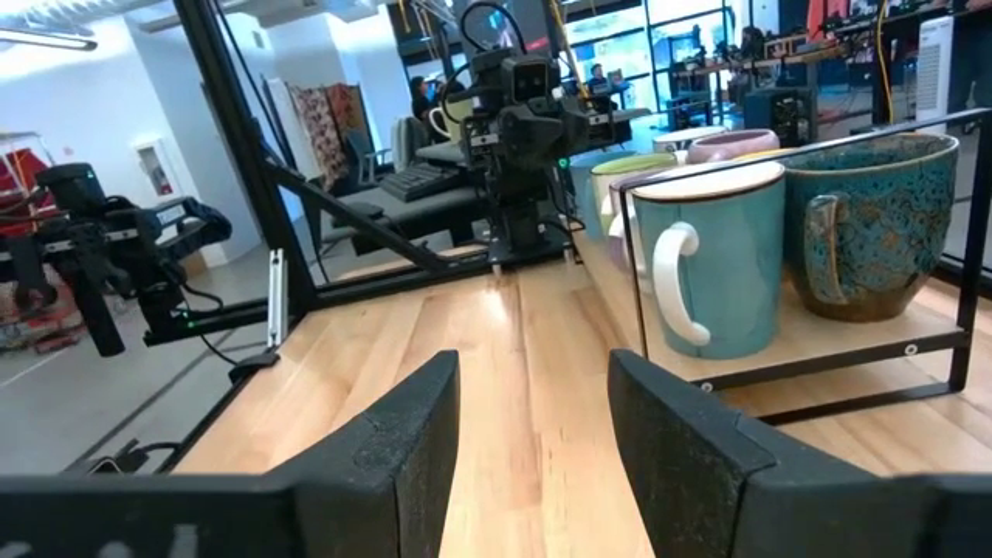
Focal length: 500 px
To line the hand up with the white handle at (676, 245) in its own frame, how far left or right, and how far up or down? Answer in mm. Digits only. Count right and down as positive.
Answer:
[99, 29]
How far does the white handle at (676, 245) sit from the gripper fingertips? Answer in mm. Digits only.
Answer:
222
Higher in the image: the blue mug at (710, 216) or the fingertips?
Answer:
the blue mug at (710, 216)
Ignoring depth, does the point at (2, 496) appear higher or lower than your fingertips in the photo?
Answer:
lower
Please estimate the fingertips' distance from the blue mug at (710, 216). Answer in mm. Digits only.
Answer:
232
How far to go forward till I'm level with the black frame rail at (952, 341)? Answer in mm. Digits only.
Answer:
184
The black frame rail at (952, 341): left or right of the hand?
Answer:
right
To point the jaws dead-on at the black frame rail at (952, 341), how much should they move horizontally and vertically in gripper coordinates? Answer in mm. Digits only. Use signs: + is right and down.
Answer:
[277, 88]
